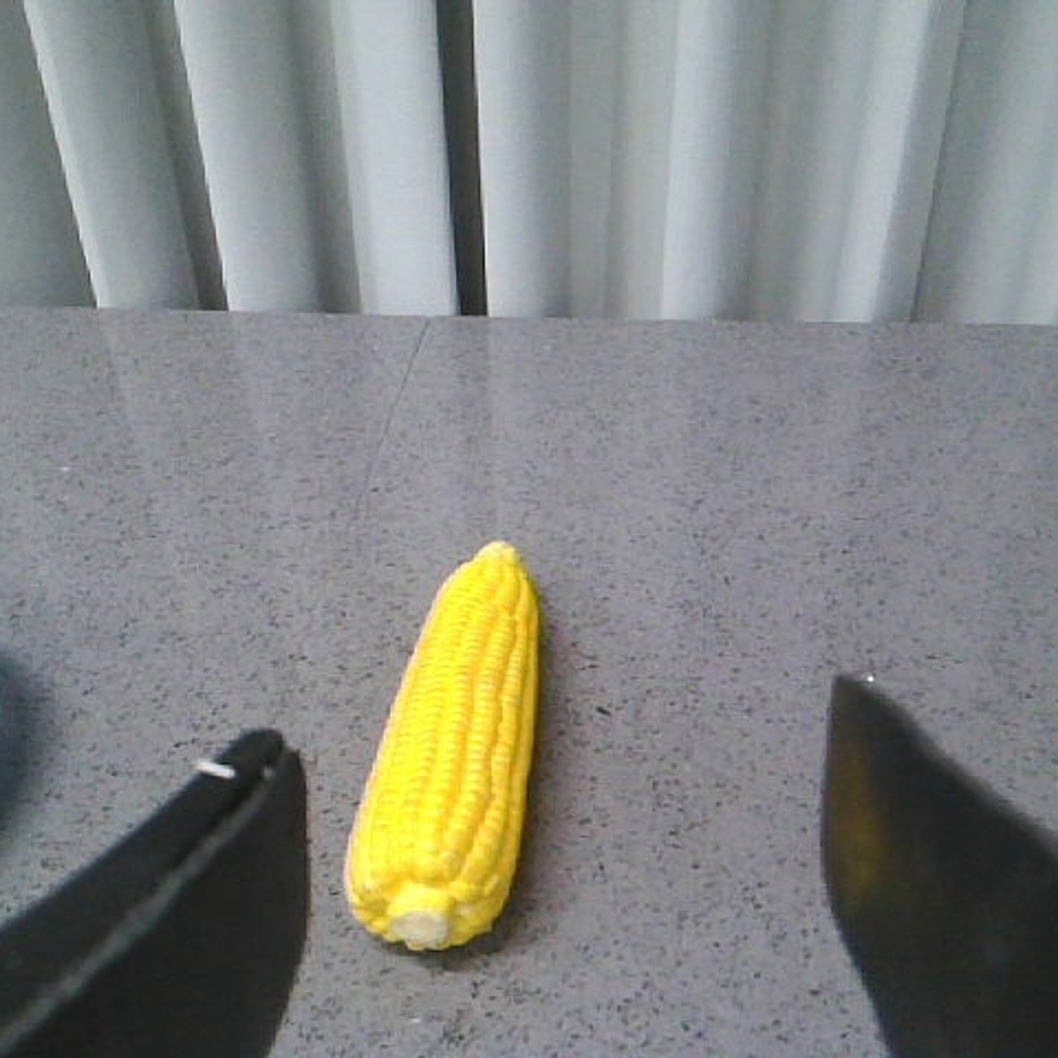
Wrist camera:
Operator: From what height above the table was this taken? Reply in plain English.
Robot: The camera is at 0.294 metres.
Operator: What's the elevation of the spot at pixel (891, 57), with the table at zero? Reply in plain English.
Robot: Its height is 0.160 metres.
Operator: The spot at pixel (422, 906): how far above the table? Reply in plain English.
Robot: It's 0.033 metres up.
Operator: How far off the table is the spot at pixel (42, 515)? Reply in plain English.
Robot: Its height is 0.000 metres.
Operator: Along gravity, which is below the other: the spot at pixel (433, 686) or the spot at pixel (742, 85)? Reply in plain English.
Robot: It's the spot at pixel (433, 686).
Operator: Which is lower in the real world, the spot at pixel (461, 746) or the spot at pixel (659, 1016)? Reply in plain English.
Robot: It's the spot at pixel (659, 1016).
